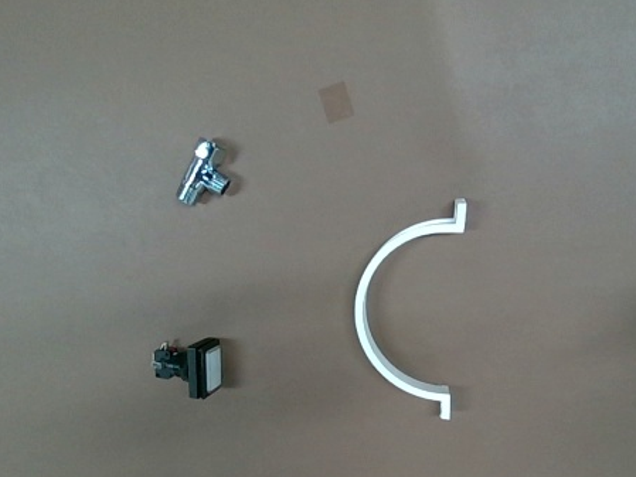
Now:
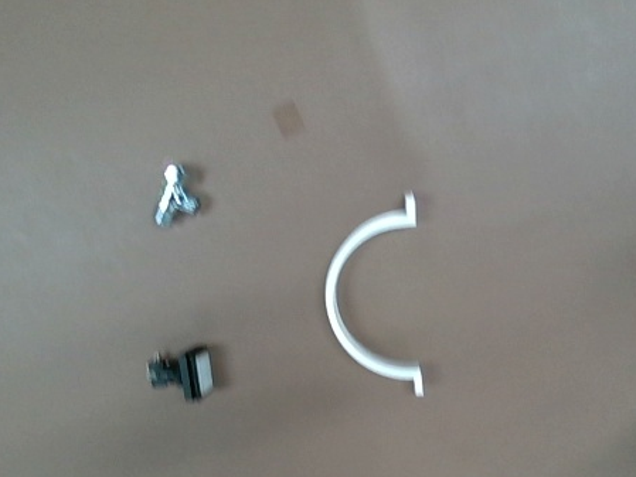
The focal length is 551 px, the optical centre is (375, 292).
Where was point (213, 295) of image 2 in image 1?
[232, 285]
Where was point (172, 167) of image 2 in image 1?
[203, 142]
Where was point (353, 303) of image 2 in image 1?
[384, 310]
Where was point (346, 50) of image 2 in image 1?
[409, 31]
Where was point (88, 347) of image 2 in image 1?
[92, 326]
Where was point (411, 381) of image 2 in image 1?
[438, 403]
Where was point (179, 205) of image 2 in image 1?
[206, 183]
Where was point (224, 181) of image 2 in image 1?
[258, 163]
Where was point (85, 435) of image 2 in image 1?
[79, 420]
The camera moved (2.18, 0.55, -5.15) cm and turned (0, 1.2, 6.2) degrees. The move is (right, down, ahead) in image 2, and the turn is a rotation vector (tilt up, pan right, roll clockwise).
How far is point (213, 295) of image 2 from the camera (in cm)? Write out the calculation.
Same point in image 1: (232, 285)
Lens distortion: small
Without the rotation = (232, 285) rotated by (0, -1.2, -6.2) degrees = (220, 301)
Disparity in x = 220 − 213 = 7 px, too small to triangulate
Estimated depth ≈ 56.2 cm
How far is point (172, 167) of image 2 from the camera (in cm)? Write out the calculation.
Same point in image 1: (203, 142)
Lens distortion: small
Without the rotation = (203, 142) rotated by (0, -1.2, -6.2) degrees = (175, 161)
Disparity in y = 161 − 167 = -6 px, too small to triangulate
Estimated depth ≈ 52.9 cm
